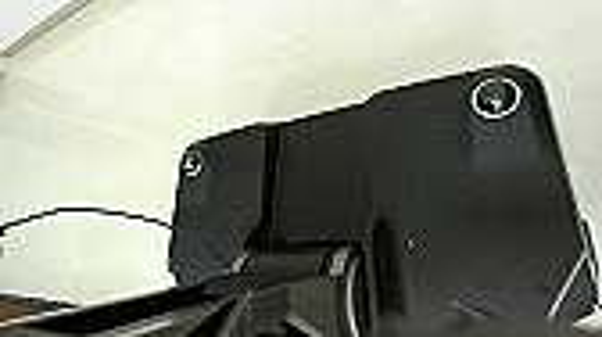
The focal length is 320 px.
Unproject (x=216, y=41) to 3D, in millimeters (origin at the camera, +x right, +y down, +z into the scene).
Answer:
(-279, -425, 1084)

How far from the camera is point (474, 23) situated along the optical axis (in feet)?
2.331

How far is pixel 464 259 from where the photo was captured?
393mm

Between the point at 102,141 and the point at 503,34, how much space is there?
1.404 m

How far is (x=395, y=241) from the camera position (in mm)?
424

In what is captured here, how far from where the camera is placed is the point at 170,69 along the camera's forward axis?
118.0 centimetres

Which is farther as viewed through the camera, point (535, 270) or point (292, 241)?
point (292, 241)

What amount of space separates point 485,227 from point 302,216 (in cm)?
26.7

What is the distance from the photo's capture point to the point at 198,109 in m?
1.072

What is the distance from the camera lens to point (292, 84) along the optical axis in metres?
0.910

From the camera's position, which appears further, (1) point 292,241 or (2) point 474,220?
(1) point 292,241

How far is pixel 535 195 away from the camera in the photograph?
37.4 centimetres

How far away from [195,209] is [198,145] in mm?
134

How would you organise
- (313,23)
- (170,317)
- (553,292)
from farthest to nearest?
(313,23)
(553,292)
(170,317)

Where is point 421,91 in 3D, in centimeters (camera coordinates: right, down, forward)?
(17.0, -10.8, 45.7)

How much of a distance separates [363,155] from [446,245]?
0.180 metres

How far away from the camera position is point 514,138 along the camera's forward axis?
0.395 meters

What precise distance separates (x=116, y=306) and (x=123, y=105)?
1216mm

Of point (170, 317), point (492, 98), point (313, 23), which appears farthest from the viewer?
point (313, 23)

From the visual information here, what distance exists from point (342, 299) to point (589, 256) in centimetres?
26.5

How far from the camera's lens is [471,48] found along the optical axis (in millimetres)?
706

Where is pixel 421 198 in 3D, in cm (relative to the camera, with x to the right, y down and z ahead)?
(15.9, 4.1, 42.5)
